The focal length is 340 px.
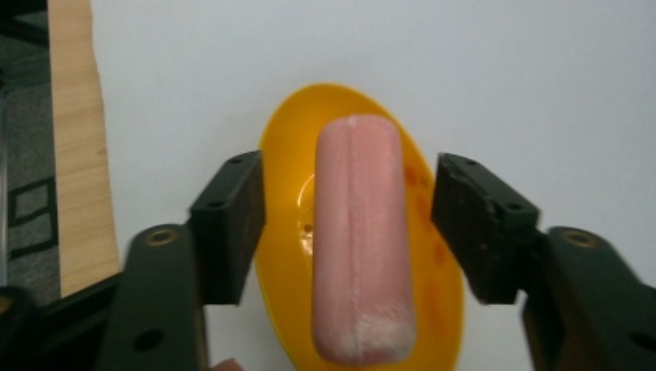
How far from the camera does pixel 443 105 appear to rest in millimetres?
209

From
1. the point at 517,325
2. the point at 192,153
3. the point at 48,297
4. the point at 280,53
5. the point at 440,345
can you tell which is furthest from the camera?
the point at 48,297

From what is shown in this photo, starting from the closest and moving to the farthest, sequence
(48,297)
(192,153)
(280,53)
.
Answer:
(192,153) < (280,53) < (48,297)

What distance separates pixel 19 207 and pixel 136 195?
3.090 feet

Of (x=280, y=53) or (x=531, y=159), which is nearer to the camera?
(x=531, y=159)

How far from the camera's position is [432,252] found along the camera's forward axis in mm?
127

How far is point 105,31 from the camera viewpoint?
22.8cm

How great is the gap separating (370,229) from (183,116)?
15.5 centimetres

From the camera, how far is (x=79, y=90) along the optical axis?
0.233m

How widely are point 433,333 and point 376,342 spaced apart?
0.040 m

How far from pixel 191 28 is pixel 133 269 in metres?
0.215

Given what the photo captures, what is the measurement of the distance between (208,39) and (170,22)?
1.24 inches

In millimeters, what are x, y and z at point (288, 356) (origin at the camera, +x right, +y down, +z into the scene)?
(-12, 54, 105)

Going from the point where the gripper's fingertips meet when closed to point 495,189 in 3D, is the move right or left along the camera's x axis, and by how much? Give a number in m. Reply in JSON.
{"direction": "right", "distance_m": 0.036}

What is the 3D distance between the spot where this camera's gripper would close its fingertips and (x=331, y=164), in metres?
0.004

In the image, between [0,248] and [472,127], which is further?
[0,248]

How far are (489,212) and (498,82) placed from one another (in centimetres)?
17.4

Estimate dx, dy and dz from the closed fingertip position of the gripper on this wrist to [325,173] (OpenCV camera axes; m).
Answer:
(-0.006, 0.001, 0.001)

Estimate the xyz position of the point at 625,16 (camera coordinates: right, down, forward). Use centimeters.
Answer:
(21.5, -12.3, 24.2)

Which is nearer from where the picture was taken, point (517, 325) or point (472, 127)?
point (517, 325)

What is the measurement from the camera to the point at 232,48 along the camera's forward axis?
0.733 feet

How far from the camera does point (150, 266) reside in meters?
0.064

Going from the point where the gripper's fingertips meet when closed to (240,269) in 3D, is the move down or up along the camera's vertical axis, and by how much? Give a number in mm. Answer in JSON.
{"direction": "down", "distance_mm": 26}

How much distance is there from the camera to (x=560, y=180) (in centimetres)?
19.0

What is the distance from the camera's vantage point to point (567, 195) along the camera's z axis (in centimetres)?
18.6

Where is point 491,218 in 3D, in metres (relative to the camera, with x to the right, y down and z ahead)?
(0.037, 0.008, 0.077)

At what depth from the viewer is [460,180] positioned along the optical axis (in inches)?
3.52
